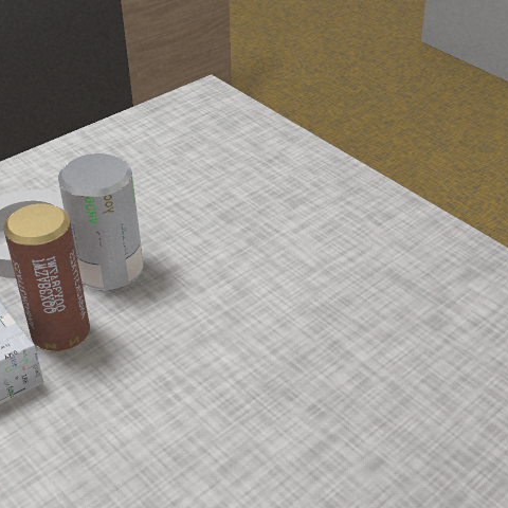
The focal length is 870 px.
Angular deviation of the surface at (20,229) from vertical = 89 deg
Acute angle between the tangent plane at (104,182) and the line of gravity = 89 deg
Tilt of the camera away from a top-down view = 50 deg
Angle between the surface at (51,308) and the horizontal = 90 deg
